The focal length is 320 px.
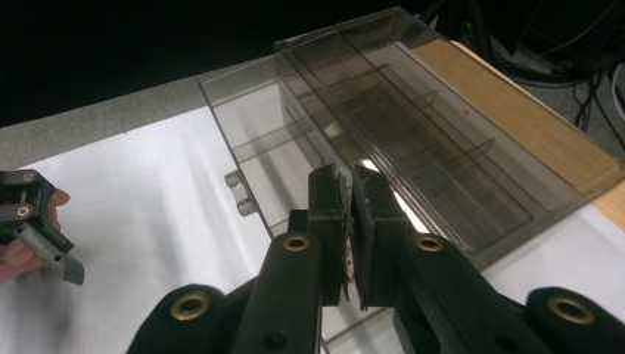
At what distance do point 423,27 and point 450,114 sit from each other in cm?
8.4

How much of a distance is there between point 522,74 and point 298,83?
4.701ft

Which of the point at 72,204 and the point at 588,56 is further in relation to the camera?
the point at 588,56

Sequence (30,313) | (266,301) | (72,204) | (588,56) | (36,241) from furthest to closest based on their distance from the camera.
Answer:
(588,56), (72,204), (30,313), (36,241), (266,301)

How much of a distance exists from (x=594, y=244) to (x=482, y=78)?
0.561 feet

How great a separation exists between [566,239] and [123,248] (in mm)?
390

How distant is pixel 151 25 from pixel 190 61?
0.190 meters

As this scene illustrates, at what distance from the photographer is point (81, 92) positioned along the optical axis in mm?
1198

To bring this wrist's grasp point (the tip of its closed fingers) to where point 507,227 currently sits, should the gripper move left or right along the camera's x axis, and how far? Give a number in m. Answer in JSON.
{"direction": "right", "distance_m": 0.104}

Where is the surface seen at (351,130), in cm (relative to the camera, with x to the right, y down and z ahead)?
(2.7, -3.2, 22.1)

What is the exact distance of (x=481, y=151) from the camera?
27.6 centimetres

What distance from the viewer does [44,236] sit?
0.570ft

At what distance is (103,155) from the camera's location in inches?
13.66

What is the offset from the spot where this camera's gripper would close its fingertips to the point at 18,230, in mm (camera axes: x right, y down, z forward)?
(-167, 23, 59)

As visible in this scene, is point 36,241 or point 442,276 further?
point 36,241

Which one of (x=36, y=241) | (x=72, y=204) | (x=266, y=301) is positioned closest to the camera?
(x=266, y=301)

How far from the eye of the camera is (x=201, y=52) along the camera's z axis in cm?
124.0

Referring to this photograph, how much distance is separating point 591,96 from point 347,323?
5.301 ft

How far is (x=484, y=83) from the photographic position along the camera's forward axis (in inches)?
10.61

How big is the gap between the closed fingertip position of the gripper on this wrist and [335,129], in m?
0.126

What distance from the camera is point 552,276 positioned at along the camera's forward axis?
258 mm

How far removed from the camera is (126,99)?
1310 mm

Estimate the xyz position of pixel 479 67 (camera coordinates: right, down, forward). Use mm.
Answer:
(142, -93, 270)

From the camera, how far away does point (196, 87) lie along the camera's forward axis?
132.5cm

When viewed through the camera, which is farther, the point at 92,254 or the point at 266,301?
the point at 92,254

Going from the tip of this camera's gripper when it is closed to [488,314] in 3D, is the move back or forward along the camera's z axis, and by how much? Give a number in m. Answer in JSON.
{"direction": "back", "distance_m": 0.058}

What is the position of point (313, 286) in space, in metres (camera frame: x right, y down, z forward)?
(0.000, 0.021, 0.060)
